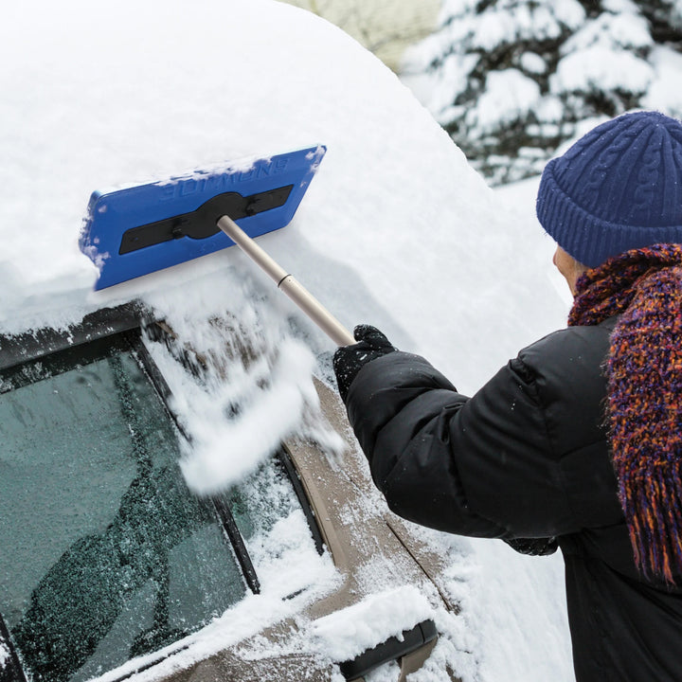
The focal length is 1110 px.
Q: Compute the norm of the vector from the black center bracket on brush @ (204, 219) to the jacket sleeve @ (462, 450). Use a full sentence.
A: The actual distance between the black center bracket on brush @ (204, 219) and the jacket sleeve @ (462, 450) is close to 2.5 ft.
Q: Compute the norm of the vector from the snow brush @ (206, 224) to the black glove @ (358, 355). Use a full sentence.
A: The actual distance between the snow brush @ (206, 224) and the black glove @ (358, 355) is close to 1.5 ft.
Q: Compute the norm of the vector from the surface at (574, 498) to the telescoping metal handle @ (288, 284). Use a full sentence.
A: The actual distance between the surface at (574, 498) and the telescoping metal handle @ (288, 284) is close to 2.4 ft.
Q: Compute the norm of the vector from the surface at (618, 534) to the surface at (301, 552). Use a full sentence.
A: The actual distance between the surface at (618, 534) and the surface at (301, 552) is close to 1.9 ft.
